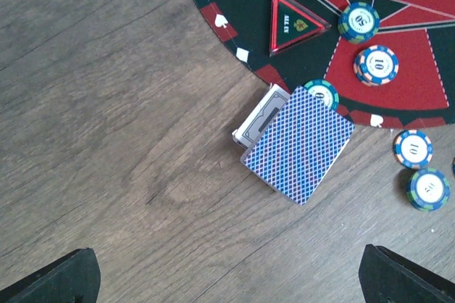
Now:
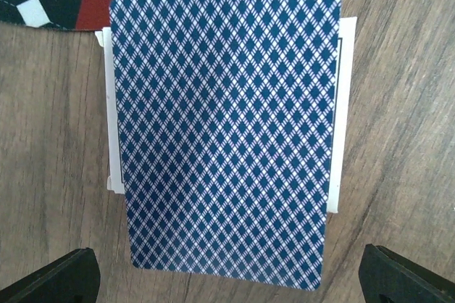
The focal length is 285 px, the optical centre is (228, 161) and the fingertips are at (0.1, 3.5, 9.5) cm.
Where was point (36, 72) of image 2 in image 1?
[223, 71]
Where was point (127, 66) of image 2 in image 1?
[290, 108]
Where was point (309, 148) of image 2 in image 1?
[325, 160]
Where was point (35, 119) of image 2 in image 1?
[206, 86]
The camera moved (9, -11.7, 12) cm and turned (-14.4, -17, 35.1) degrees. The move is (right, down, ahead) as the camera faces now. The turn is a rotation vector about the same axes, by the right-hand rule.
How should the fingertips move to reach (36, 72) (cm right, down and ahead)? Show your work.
Same point in image 1: (223, 71)
Lens distortion: small
Corrected for the turn = (223, 71) rotated by (14.4, 17, -35.1) degrees = (227, -18)
Parallax in x = 227 − 36 = 191 px
Pixels from centre = 227 − 228 = -1 px
Depth = (focal length × move right − pixels from centre × move ahead) ÷ parallax = (285 × 9 − (-1) × 12) ÷ 191 = (2565 − (-12)) ÷ 191 = 2577 ÷ 191 = 13.5 cm
Right of the camera = (x − centre x) × depth ÷ focal length = (36 − 228) × 13.5 ÷ 285 = -9.1 cm
Down from the camera = (y − centre y) × depth ÷ focal length = (72 − 161) × 13.5 ÷ 285 = -4.2 cm
Offset = (right, down, depth) − fingertips = (-9.1, -4.2, 13.5) − (0.1, 3.5, 9.5) = (-9.2, -7.7, 4.0) cm
If I closed now, would that point be between the fingertips? no
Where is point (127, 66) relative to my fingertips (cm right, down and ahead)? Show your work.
Same point in image 1: (290, 108)
Lens distortion: small
Corrected for the turn = (290, 108) rotated by (14.4, 17, -35.1) degrees = (316, -38)
Parallax in x = 316 − 127 = 189 px
Pixels from centre = 316 − 228 = 88 px
Depth = (focal length × move right − pixels from centre × move ahead) ÷ parallax = (285 × 9 − 88 × 12) ÷ 189 = (2565 − 1056) ÷ 189 = 1509 ÷ 189 = 8.0 cm
Right of the camera = (x − centre x) × depth ÷ focal length = (127 − 228) × 8.0 ÷ 285 = -2.8 cm
Down from the camera = (y − centre y) × depth ÷ focal length = (66 − 161) × 8.0 ÷ 285 = -2.7 cm
Offset = (right, down, depth) − fingertips = (-2.8, -2.7, 8.0) − (0.1, 3.5, 9.5) = (-2.9, -6.2, -1.5) cm
If I closed now, would that point be between the fingertips? no
